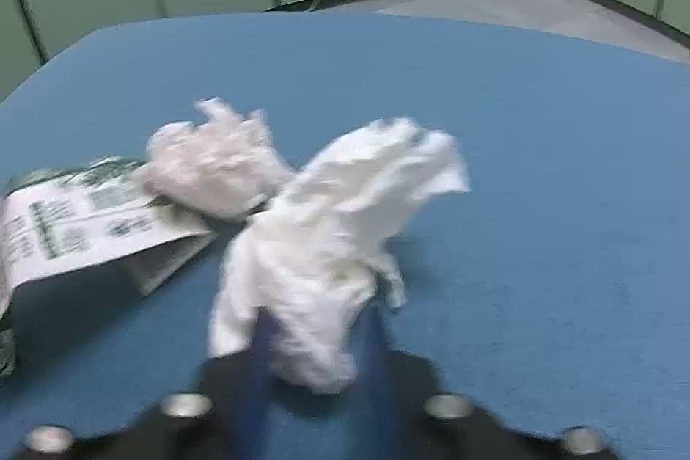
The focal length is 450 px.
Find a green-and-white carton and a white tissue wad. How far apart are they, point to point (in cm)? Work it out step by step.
Green-and-white carton: pixel (57, 220), depth ≈ 15.0 cm
White tissue wad: pixel (306, 260), depth ≈ 13.7 cm
Offset in the image plane ≈ 9.6 cm
Depth offset = 15.0 − 13.7 = 1.3 cm
Total distance = √(offset in the image plane² + depth offset²) = √(9.6² + 1.3²) = 9.7 cm
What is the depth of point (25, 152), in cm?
25.4
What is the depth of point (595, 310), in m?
0.14
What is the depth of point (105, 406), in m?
0.13
